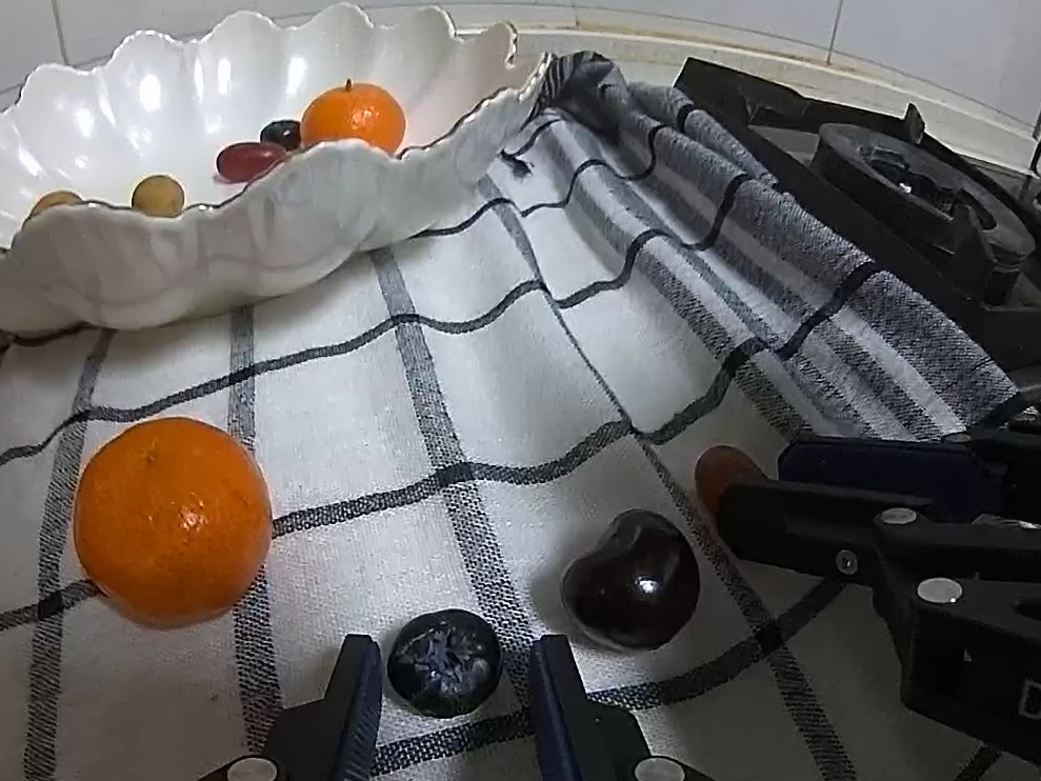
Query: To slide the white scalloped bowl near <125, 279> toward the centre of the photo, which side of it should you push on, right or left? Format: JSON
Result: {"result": "left"}
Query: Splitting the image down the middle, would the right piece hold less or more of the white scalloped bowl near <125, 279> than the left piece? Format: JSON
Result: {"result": "less"}
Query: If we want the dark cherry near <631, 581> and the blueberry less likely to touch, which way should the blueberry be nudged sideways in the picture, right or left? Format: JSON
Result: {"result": "left"}
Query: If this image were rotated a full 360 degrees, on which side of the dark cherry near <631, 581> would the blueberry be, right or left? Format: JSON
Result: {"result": "left"}
